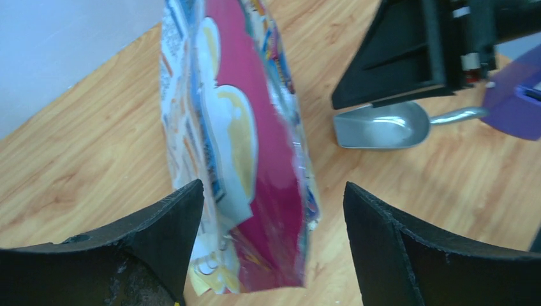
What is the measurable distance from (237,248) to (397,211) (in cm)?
7.5

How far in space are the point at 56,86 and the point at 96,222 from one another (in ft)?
0.804

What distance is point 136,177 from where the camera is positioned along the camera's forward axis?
1.352 ft

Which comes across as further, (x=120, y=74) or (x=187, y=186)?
(x=120, y=74)

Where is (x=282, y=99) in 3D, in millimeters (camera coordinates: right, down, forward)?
(3, -21, 104)

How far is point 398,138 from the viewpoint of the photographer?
0.428 m

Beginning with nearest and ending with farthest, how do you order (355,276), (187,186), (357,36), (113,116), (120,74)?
(187,186), (355,276), (113,116), (120,74), (357,36)

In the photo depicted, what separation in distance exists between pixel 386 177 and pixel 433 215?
0.271 feet

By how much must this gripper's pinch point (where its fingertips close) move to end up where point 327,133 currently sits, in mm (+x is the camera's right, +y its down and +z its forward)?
(84, -53, 290)

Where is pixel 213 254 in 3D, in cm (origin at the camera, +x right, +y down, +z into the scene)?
(-3.5, 5.6, 15.6)

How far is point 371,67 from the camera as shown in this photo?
7.35 inches

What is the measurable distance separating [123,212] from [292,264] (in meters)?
0.372

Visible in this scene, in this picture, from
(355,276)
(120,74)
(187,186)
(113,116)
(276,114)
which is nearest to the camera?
(276,114)

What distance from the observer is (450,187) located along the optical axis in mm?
407

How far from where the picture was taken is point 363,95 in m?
0.195

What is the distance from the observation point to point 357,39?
51.1cm

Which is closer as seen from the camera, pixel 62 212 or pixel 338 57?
pixel 62 212

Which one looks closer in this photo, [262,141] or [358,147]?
[262,141]

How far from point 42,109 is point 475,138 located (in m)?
0.711

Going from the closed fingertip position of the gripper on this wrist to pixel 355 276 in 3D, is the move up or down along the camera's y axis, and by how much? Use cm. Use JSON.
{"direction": "down", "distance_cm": 14.2}

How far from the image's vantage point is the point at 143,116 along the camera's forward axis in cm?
45.1

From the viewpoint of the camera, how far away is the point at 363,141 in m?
0.419

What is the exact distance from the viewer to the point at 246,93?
11.9 cm

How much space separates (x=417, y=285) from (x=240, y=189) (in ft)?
0.253

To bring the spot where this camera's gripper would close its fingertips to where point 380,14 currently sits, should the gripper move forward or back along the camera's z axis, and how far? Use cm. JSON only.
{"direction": "forward", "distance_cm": 2.3}

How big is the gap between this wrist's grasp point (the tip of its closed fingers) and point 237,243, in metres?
0.034

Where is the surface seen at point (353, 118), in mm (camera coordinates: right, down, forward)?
(121, -58, 426)
